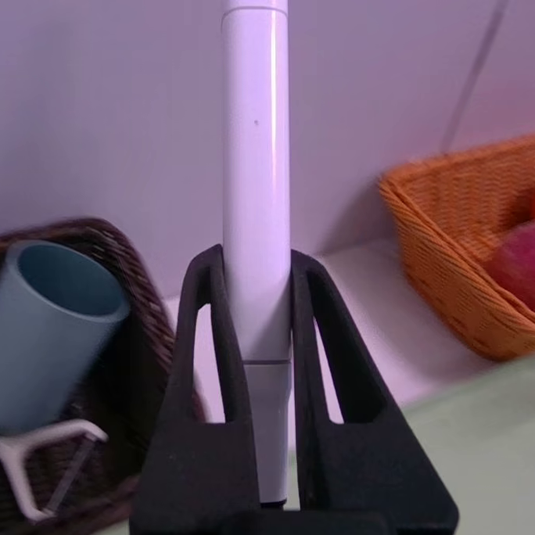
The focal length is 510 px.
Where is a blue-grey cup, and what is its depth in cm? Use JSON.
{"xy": [41, 339], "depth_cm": 26.8}
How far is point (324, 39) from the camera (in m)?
0.32
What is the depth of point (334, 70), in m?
0.34
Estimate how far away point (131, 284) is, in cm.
30.0
